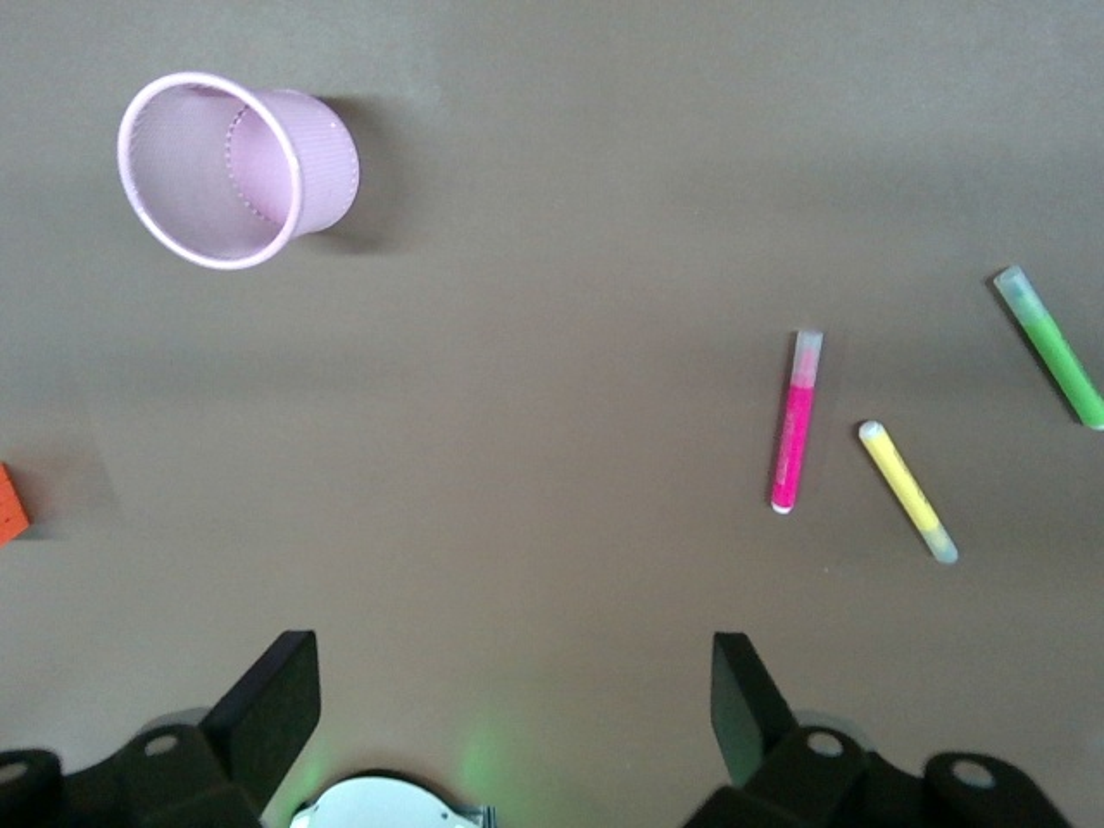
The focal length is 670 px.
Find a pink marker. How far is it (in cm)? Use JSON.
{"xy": [806, 352], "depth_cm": 43.0}
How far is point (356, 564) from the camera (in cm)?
53.2
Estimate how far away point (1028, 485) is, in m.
0.47
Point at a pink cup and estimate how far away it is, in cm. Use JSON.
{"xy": [232, 171], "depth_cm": 40.4}
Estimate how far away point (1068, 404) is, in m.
0.44
